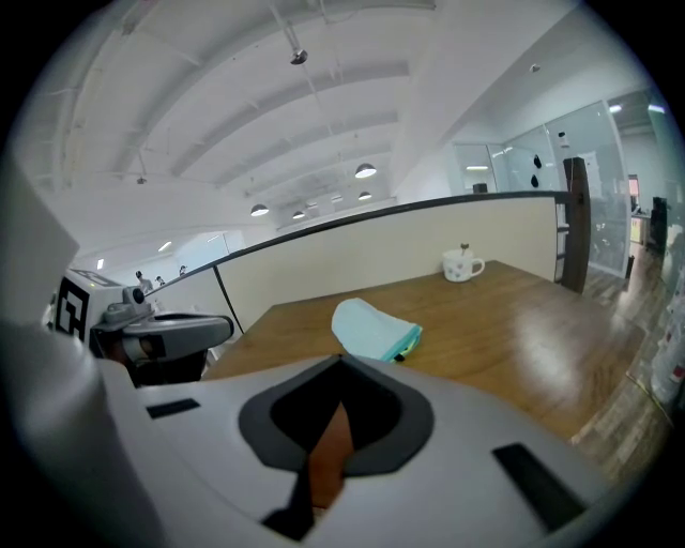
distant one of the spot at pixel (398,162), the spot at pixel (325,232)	spot at pixel (398,162)
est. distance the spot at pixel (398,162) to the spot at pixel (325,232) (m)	4.9
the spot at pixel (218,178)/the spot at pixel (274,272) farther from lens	spot at pixel (218,178)
